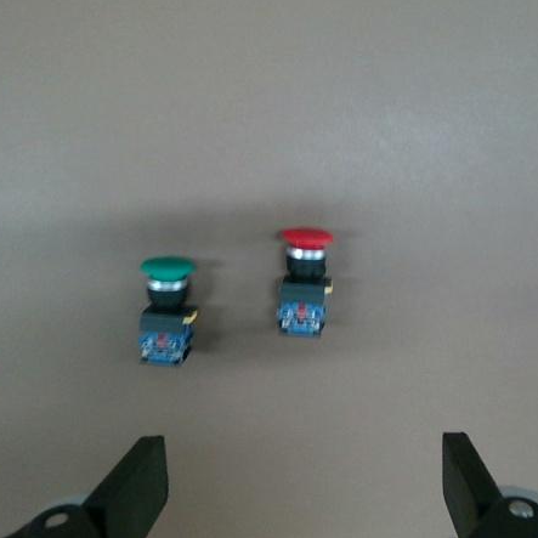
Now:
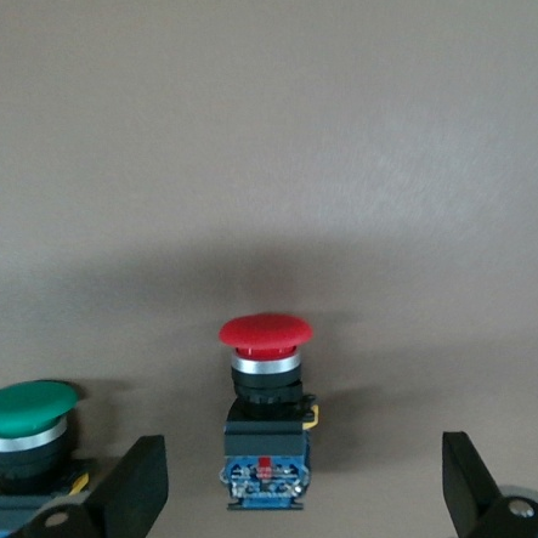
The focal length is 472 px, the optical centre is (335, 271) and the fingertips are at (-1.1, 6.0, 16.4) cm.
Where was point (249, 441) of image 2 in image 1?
[294, 295]
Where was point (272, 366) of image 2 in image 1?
[310, 254]
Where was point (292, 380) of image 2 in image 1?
[320, 264]
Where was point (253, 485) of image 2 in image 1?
[294, 320]
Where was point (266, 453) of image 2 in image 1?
[303, 302]
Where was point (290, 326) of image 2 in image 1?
[322, 233]
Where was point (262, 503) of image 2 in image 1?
[298, 332]
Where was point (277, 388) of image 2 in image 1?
[312, 266]
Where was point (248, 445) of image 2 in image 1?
[293, 297]
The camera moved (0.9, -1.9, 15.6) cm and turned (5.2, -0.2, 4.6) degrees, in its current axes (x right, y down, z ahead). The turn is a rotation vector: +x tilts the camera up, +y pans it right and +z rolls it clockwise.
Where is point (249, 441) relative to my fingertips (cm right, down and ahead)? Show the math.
In image 1: (294, 295)
Lens distortion: small
Without the rotation = (294, 295) rotated by (-5.2, 0.2, -4.6) degrees = (299, 341)
Disparity in y = 341 - 441 = -100 px
Pixels from centre = 341 - 271 = 70 px
Depth = (focal length · move down - pixels from centre · move ahead) / disparity = (472 · (-1.9) - 70 · 15.6) / (-100) = (-896.8 - 1092) / (-100) = -1988.8 / (-100) = 19.9 cm
Right of the camera = (x - centre x) · depth / focal length = (249 - 335) · 19.9 / 472 = -3.6 cm
Down from the camera = (y - centre y) · depth / focal length = (441 - 271) · 19.9 / 472 = 7.2 cm
Offset = (right, down, depth) - fingertips = (-3.6, 7.2, 19.9) - (-1.1, 6.0, 16.4) = (-2.5, 1.2, 3.5) cm
Between the fingers? no
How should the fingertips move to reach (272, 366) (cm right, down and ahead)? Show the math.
In image 1: (310, 254)
Lens distortion: small
Without the rotation = (310, 254) rotated by (-5.2, 0.2, -4.6) degrees = (312, 299)
Disparity in y = 299 - 366 = -67 px
Pixels from centre = 299 - 271 = 28 px
Depth = (focal length · move down - pixels from centre · move ahead) / disparity = (472 · (-1.9) - 28 · 15.6) / (-67) = (-896.8 - 436.8) / (-67) = -1333.6 / (-67) = 19.9 cm
Right of the camera = (x - centre x) · depth / focal length = (272 - 335) · 19.9 / 472 = -2.7 cm
Down from the camera = (y - centre y) · depth / focal length = (366 - 271) · 19.9 / 472 = 4.0 cm
Offset = (right, down, depth) - fingertips = (-2.7, 4.0, 19.9) - (-1.1, 6.0, 16.4) = (-1.6, -2.0, 3.5) cm
Between the fingers? no
